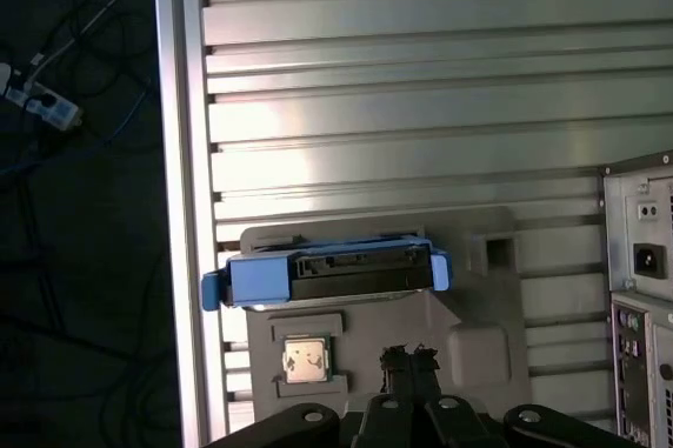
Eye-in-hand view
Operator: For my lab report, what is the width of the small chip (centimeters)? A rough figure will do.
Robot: approx. 3cm
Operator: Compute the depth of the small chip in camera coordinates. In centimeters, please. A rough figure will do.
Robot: approx. 35cm
